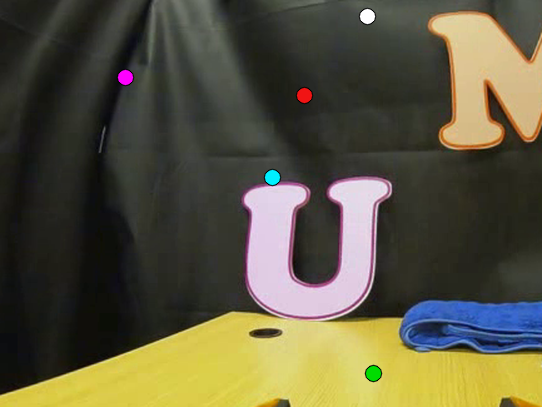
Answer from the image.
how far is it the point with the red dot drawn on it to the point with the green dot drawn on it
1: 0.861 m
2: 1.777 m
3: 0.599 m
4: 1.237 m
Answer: 3
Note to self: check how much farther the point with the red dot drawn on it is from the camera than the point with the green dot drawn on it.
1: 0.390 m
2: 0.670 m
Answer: 1
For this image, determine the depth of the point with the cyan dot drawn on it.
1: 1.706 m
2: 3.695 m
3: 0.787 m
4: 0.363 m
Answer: 3
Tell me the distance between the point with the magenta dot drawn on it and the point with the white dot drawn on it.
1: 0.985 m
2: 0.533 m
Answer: 2
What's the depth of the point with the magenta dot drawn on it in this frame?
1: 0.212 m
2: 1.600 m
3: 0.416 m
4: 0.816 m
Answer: 4
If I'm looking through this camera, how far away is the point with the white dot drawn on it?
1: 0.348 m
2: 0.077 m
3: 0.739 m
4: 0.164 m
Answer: 3
